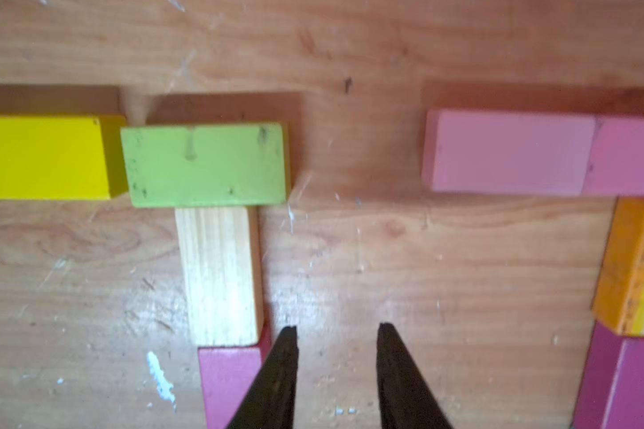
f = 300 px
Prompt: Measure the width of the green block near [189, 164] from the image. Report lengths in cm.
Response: 3.0

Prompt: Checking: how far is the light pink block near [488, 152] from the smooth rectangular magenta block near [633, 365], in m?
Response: 0.117

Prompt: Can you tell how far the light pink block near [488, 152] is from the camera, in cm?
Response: 11.5

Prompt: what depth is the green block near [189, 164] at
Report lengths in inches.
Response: 4.6

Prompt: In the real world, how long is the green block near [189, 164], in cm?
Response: 6.3

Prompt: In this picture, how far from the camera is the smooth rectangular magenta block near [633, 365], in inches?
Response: 5.3

